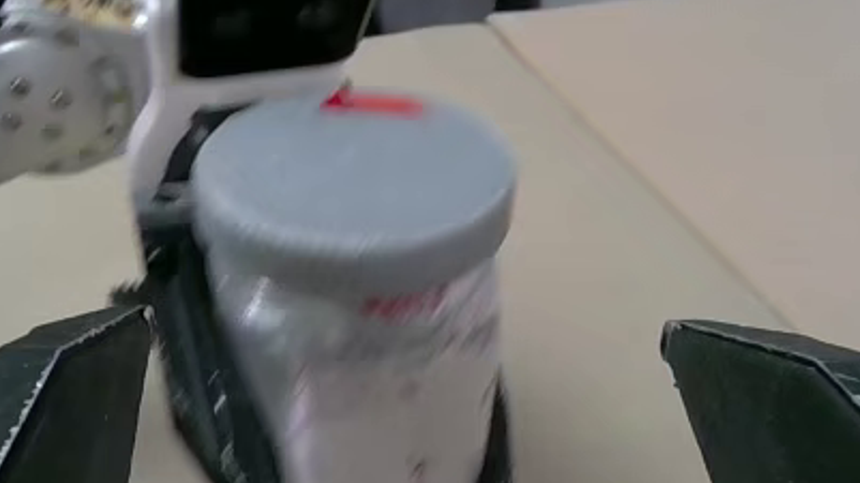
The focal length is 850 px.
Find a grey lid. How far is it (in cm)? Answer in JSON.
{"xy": [333, 202], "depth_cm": 12.2}
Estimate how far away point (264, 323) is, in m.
0.123
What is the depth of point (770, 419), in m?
0.081
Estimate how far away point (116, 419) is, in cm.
8.9
